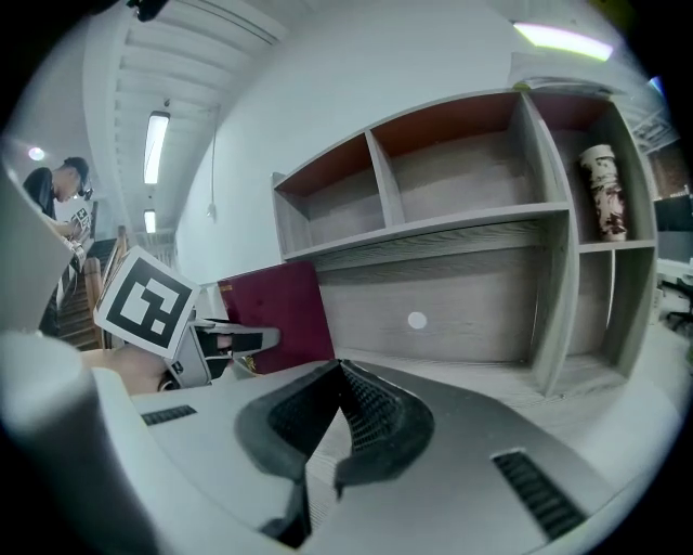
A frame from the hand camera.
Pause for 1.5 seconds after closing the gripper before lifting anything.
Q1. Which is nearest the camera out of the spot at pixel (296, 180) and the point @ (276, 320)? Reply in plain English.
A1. I'd say the point @ (276, 320).

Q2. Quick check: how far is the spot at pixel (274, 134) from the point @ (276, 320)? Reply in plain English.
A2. Just about 79.7 cm.

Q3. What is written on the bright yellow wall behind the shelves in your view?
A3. The wall behind the shelves is white, not yellow, and no writing is visible on it.

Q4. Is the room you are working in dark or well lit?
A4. It is well lit, with bright ceiling lights.

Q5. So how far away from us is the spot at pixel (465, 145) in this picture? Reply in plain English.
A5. That's 25.6 cm.

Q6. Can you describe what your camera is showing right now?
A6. A fisheye view past gripper jaws shows a grey wooden shelf unit with a patterned cylinder in it, a dark red flat panel-like item held by another gripper with a square black-and-white marker, and a person in a dark cap at the left.

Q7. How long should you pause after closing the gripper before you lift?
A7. 1.5 seconds

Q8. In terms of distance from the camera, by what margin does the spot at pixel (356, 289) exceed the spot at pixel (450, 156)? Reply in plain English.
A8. 19.4 cm.

